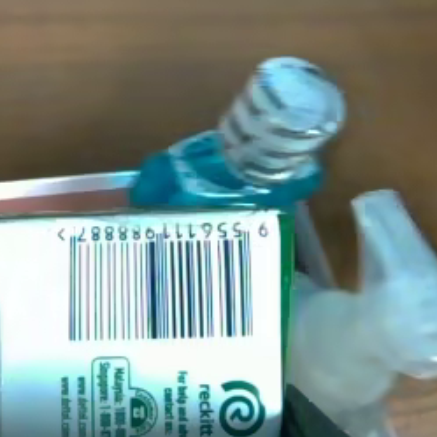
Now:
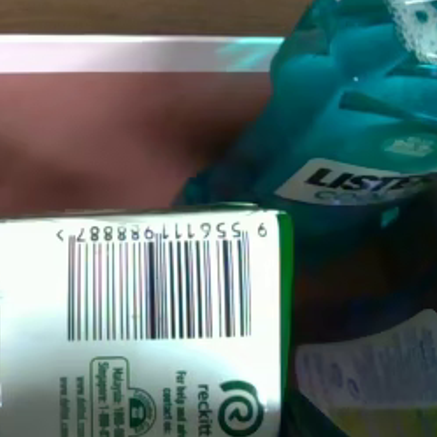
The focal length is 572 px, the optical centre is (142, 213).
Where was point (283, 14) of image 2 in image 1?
[155, 128]
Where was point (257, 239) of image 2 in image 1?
moved
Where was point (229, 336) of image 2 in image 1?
moved
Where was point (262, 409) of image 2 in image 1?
moved
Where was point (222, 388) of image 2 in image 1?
moved
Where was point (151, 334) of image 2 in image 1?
moved
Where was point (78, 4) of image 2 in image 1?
[9, 132]
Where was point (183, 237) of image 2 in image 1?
moved
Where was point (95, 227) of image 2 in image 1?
moved
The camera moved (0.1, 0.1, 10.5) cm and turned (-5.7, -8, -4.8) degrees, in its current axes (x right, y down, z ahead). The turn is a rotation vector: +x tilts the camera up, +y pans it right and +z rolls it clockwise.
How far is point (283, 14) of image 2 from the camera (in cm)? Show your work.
Match in image 1: (155, 128)
Lens distortion: small
With the camera's turn undone = (155, 128) rotated by (5.7, 8, 4.8) degrees = (247, 72)
Parallax in y = 72 - 14 = 58 px
Pixels from centre = 72 - 213 = -141 px
Depth = (focal length × move down - pixels from centre × move ahead) / parallax = (572 × 0.1 - (-141) × 10.5) / 58 = (57.2 - (-1480.5)) / 58 = 1537.7 / 58 = 26.5 cm
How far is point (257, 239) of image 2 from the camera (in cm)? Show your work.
Match in image 1: it moved, so can't triangulate
Depth by eye ≈ 8.0 cm
